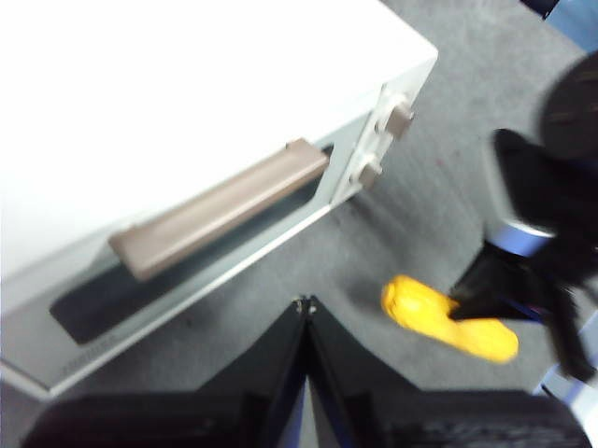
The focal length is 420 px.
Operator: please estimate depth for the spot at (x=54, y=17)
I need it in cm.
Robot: 28.0 centimeters
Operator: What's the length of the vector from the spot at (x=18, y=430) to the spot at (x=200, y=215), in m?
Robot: 0.251 meters
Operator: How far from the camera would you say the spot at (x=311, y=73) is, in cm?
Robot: 29.7 centimeters
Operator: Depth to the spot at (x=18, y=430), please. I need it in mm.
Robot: 327 millimeters
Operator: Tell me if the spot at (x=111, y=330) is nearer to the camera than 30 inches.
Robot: yes
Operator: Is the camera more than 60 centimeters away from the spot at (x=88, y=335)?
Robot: no
